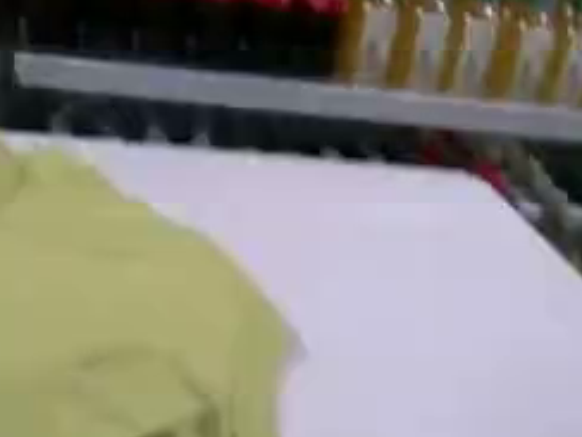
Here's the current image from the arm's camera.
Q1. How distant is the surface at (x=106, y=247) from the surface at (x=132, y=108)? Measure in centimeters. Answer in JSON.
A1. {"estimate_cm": 85}

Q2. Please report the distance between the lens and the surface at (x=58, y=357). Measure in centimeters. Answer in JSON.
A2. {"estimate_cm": 33}

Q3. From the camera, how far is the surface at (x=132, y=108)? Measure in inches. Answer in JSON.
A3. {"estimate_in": 50}

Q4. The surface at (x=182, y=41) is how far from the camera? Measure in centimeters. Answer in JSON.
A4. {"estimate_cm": 109}

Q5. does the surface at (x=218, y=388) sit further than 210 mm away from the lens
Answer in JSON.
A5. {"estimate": true}

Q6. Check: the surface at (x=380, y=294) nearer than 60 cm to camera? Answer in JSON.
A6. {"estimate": true}

